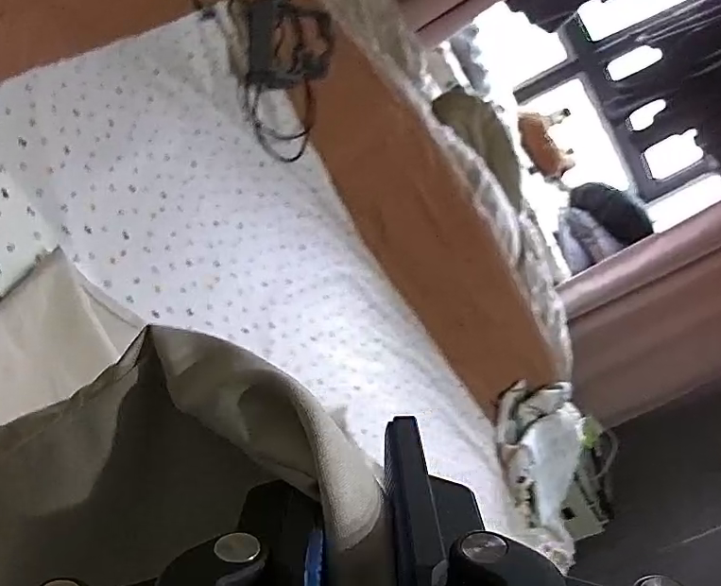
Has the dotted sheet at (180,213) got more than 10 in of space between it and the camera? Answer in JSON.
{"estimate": true}

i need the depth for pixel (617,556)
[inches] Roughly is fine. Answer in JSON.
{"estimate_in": 69}

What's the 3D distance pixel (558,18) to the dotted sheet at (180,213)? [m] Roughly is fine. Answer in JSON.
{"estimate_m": 1.82}

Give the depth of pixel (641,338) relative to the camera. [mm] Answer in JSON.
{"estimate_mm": 1925}

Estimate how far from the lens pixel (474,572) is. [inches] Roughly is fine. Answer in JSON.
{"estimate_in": 3}

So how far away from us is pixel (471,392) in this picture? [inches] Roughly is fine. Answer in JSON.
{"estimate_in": 42}

